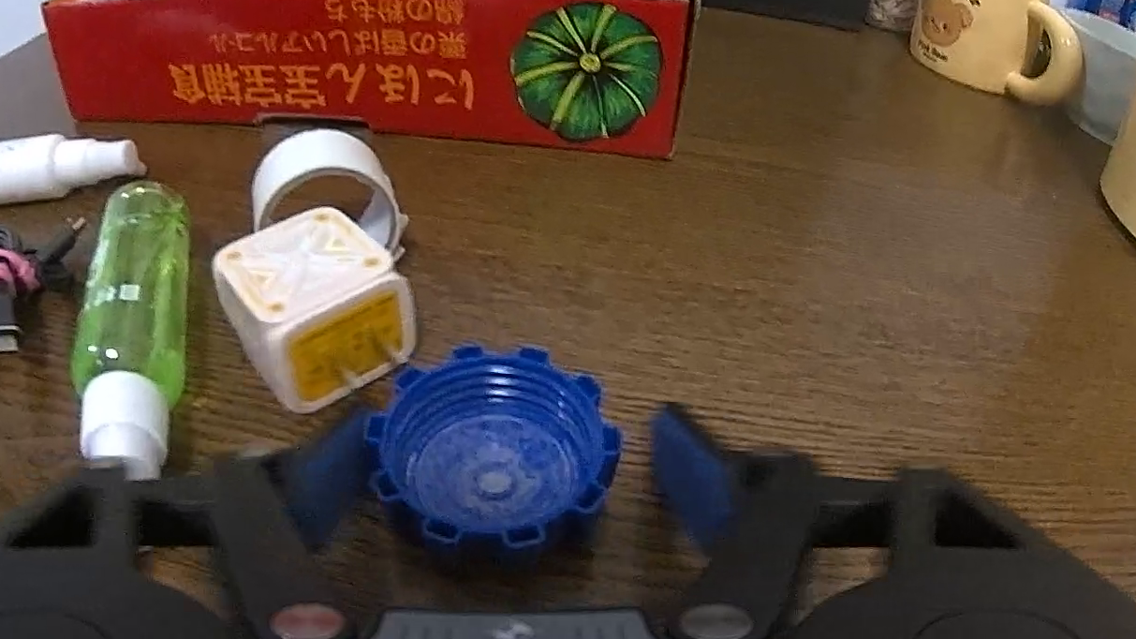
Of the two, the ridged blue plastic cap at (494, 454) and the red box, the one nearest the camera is the ridged blue plastic cap.
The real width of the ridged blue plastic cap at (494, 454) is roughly 48 mm.
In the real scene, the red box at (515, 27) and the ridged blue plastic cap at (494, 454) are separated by 179 mm, point to point.
